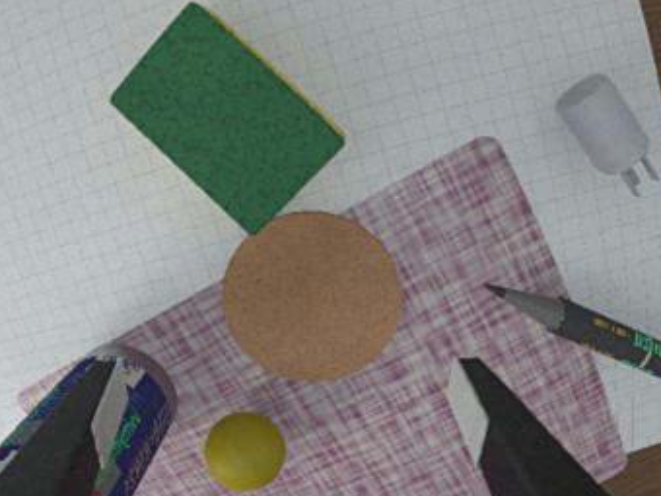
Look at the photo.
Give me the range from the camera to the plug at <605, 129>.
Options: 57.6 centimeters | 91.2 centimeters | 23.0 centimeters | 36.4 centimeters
23.0 centimeters
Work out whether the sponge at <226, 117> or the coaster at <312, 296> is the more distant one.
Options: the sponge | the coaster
the coaster
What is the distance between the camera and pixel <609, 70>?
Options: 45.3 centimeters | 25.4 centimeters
25.4 centimeters
